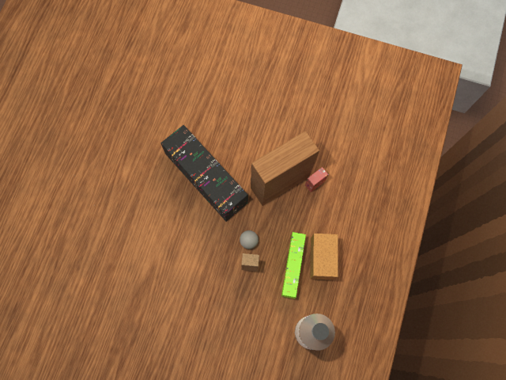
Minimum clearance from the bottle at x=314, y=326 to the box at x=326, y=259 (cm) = 8
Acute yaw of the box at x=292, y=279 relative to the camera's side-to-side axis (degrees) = 80
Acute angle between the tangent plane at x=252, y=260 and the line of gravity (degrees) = 90
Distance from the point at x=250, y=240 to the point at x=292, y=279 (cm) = 12
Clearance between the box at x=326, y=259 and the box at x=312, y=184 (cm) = 10
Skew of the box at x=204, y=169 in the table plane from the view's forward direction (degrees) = 44
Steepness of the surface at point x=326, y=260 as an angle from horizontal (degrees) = 0
